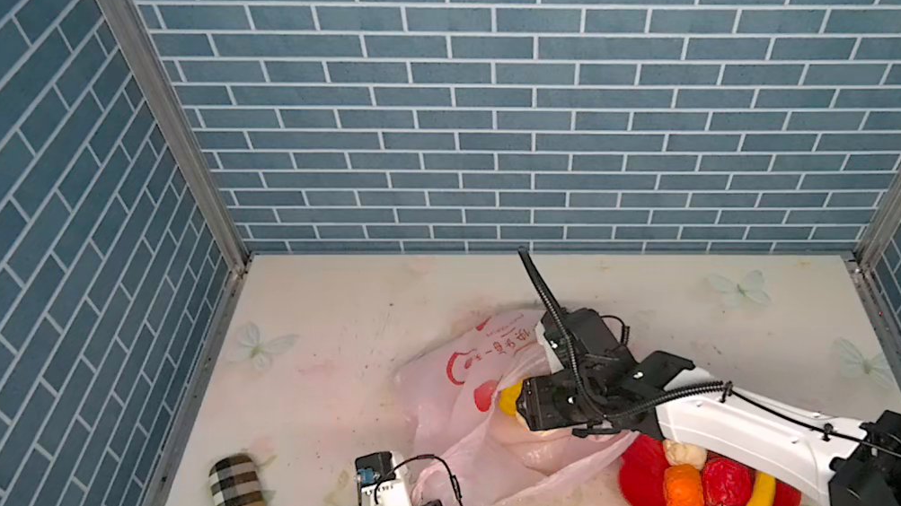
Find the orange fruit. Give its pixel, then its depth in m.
(682, 481), 0.889 m
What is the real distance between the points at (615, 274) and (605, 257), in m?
0.039
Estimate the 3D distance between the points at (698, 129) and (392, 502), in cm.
74.7
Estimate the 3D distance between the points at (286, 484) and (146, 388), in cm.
26.1
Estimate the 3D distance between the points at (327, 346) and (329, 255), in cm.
24.6
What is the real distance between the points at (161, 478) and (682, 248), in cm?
97.4
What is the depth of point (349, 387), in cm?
105.7
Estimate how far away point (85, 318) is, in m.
0.838
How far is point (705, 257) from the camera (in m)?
1.264
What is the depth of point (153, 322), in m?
0.996
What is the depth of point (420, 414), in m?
0.864
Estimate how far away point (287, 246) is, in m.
1.262
